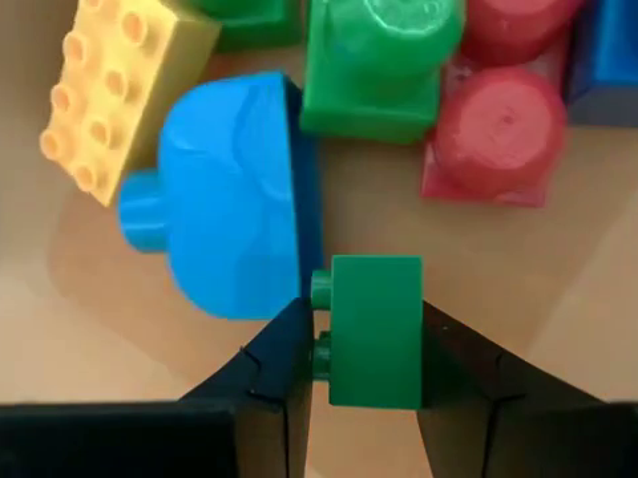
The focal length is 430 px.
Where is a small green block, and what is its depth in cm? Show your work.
Position in the image: (375, 300)
Edges: (374, 256), (374, 406)
Apparent size = 406 − 256 = 150 px
Physical size ≈ 3.1 cm
Depth = focal length × physical size ÷ apparent size = 430 × 3.1 ÷ 150 = 8.9 cm
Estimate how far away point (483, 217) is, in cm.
12.8
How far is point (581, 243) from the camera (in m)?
0.122
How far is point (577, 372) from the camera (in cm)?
12.3
